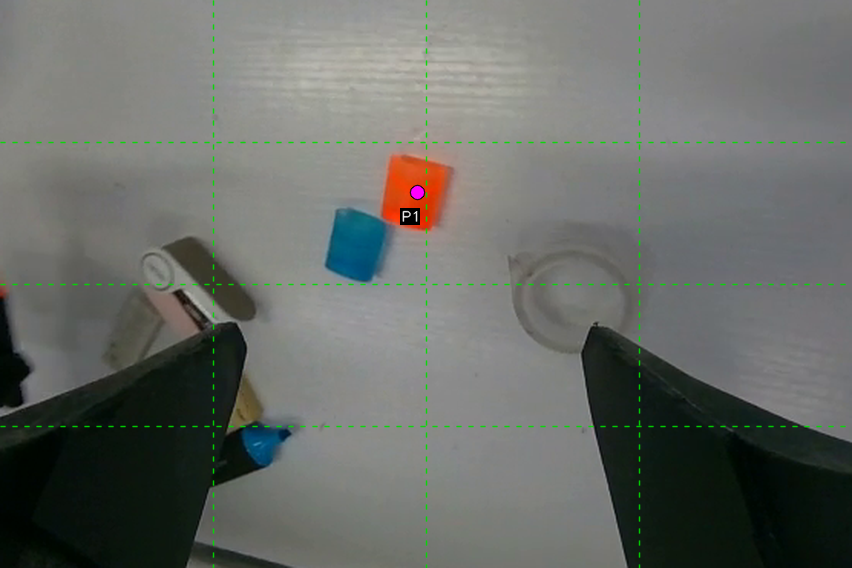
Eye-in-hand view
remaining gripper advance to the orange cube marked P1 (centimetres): 12
